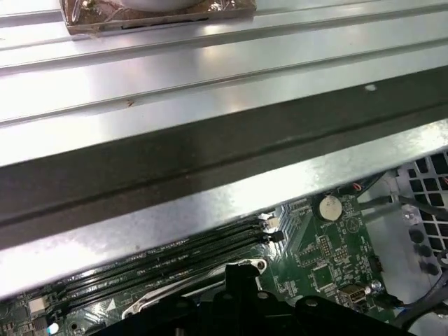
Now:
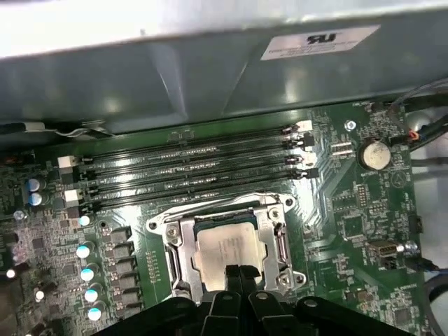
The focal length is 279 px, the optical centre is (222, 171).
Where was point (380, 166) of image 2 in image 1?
[335, 217]
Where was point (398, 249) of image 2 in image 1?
[366, 292]
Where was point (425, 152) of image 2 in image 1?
[369, 195]
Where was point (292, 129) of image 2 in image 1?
hidden
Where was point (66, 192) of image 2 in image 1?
[30, 301]
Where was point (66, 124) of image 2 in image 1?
hidden
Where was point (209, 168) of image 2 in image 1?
[180, 246]
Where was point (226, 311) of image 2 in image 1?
on the gripper
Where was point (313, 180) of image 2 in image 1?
[280, 242]
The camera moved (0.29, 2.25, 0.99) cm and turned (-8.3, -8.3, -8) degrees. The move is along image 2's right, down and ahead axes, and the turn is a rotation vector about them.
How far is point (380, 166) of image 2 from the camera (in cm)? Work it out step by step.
In image 1: (335, 217)
Lens distortion: small
Corrected for the turn = (335, 217) rotated by (8.3, 8.3, 8) degrees = (377, 197)
Disparity in y = 197 − 166 = 31 px
Pixels from centre = 197 − 171 = 26 px
Depth = (focal length × move down − pixels from centre × move ahead) / disparity = (279 × 2.25 − 26 × 0.99) / 31 = (627.75 − 25.74) / 31 = 602.01 / 31 = 19.4 cm
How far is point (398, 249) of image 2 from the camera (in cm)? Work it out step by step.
In image 1: (366, 292)
Lens distortion: small
Corrected for the turn = (366, 292) rotated by (8.3, 8.3, 8) degrees = (394, 276)
Disparity in y = 276 − 249 = 27 px
Pixels from centre = 276 − 171 = 105 px
Depth = (focal length × move down − pixels from centre × move ahead) / disparity = (279 × 2.25 − 105 × 0.99) / 27 = (627.75 − 103.95) / 27 = 523.8 / 27 = 19.4 cm
